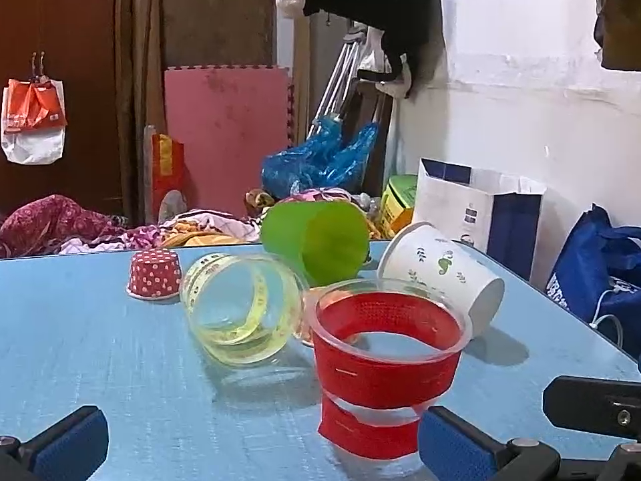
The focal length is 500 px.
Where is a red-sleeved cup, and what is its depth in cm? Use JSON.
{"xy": [374, 395], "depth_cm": 19.7}
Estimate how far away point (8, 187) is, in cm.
226.9
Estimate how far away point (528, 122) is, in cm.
90.7
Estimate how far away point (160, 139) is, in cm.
244.5
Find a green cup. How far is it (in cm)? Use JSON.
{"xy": [322, 238], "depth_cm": 39.4}
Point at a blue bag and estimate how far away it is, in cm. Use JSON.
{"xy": [604, 274], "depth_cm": 61.0}
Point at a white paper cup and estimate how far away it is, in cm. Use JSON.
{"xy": [422, 256], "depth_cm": 33.7}
